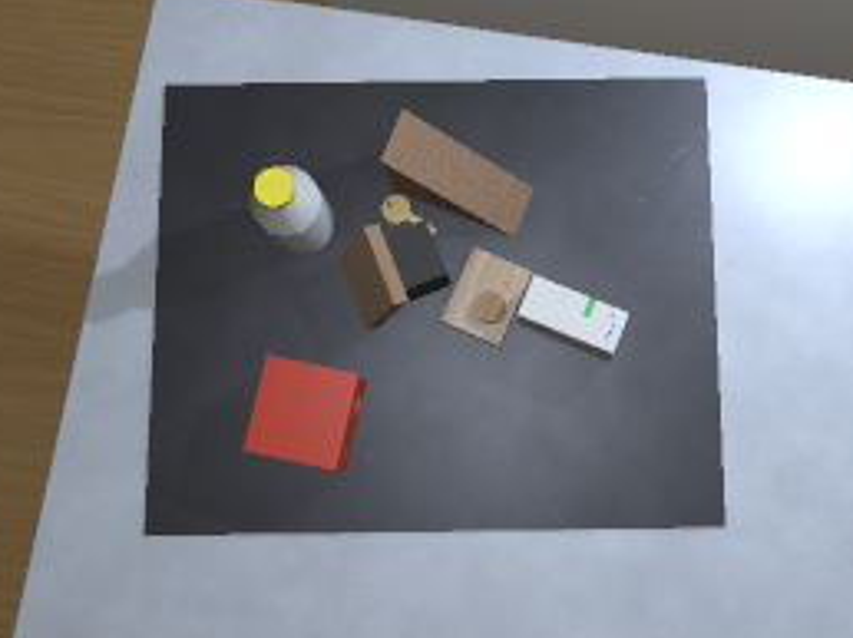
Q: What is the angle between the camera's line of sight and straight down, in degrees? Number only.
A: 9
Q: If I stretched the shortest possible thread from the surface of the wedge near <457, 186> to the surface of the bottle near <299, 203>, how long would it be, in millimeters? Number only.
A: 55
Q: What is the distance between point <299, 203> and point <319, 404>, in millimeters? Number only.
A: 160
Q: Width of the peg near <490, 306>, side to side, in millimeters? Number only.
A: 26
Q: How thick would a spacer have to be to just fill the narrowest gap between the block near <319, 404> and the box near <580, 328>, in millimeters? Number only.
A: 133
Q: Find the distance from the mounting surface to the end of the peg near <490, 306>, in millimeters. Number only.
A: 10
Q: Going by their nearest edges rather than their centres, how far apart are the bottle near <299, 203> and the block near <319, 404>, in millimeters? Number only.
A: 92
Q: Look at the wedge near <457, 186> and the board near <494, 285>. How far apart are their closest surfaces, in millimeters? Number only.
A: 22
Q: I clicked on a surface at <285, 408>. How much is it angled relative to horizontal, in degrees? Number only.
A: 0
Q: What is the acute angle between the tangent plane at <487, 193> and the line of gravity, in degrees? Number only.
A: 46
